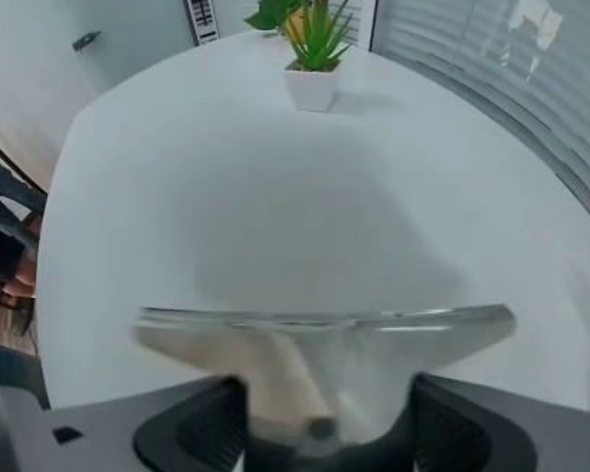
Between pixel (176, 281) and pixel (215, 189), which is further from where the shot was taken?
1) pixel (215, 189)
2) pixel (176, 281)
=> 1)
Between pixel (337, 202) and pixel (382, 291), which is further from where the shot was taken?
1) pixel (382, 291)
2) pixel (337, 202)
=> 2)
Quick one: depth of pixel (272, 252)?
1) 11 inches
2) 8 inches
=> 2)
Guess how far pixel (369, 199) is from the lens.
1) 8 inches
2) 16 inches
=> 1)
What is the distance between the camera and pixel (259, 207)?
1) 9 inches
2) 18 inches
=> 1)
